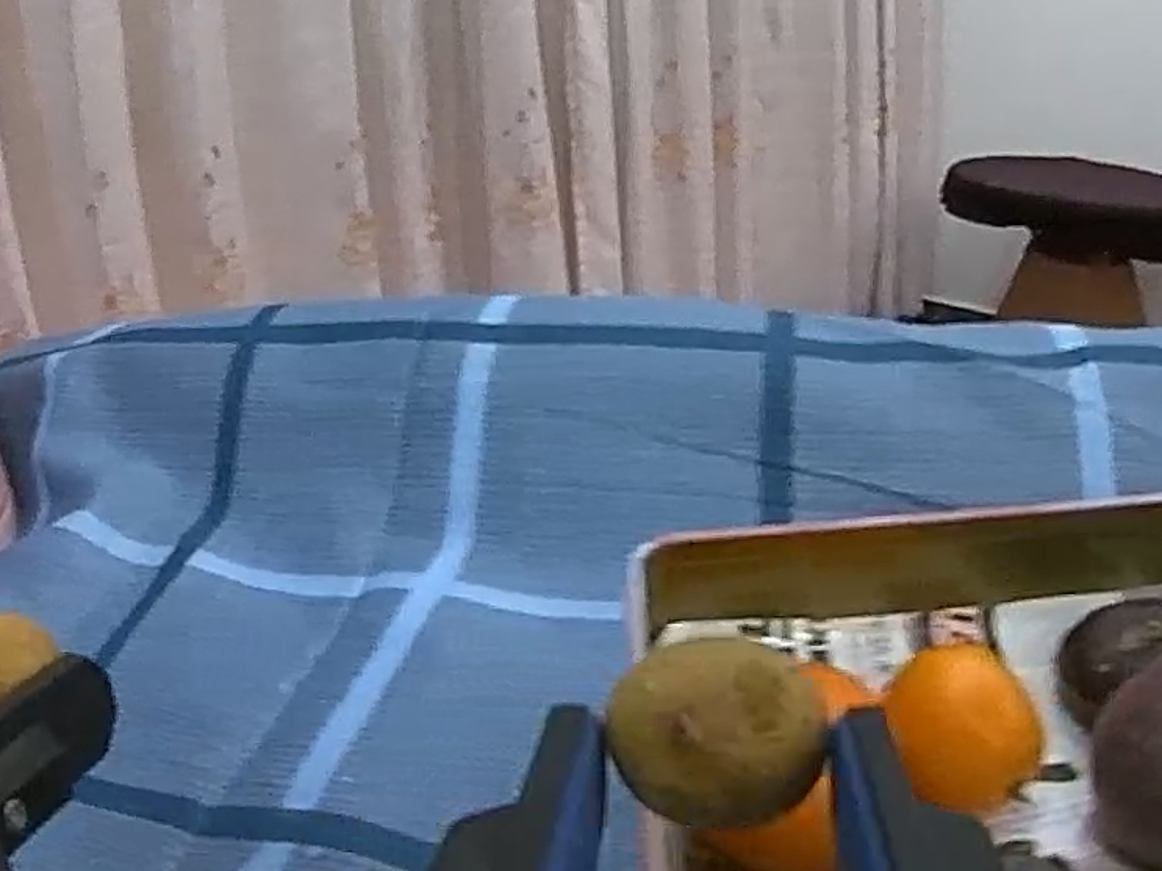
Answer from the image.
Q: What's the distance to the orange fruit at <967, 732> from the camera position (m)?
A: 0.199m
